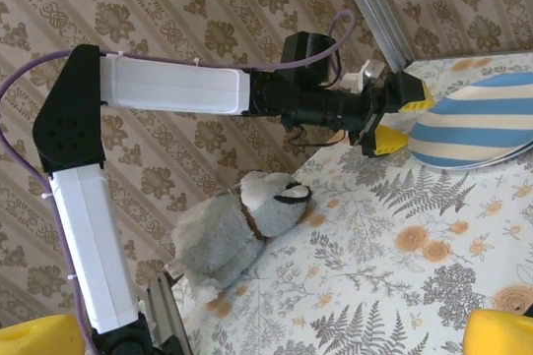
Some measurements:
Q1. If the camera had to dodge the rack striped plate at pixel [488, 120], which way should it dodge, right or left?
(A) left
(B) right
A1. A

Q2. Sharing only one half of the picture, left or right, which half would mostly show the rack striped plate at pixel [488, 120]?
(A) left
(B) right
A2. B

